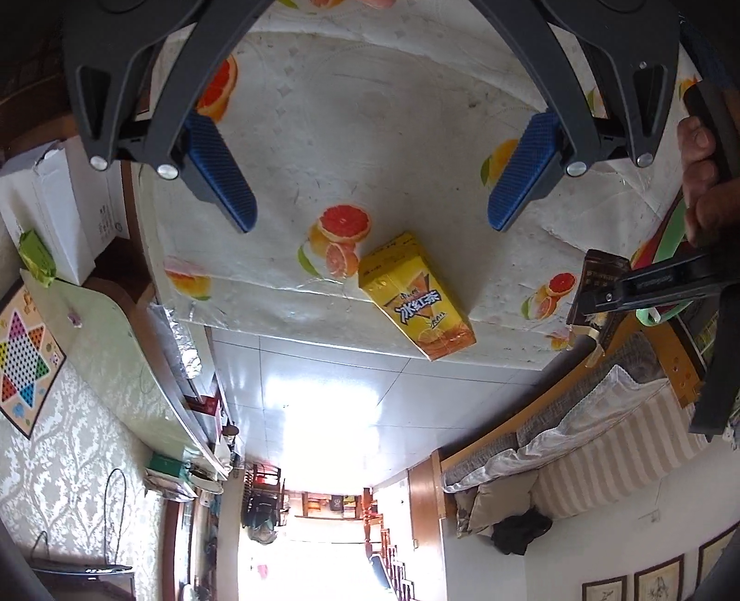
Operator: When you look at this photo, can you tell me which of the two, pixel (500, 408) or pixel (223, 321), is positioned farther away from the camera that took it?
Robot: Pixel (500, 408).
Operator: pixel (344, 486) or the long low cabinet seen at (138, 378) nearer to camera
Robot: The long low cabinet seen at (138, 378).
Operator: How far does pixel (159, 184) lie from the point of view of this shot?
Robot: 17.1 cm.
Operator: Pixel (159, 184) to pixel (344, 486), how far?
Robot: 374.9 cm.
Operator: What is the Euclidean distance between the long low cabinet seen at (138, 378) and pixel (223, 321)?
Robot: 45.0 cm.
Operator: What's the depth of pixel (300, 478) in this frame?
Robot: 279.4 cm.
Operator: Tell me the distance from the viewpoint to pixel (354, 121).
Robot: 16.0 cm.
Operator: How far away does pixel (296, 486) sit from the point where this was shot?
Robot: 321.6 cm.
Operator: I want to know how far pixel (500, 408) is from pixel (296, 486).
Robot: 301.6 cm.
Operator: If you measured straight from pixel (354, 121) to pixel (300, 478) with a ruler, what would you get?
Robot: 343.1 cm.
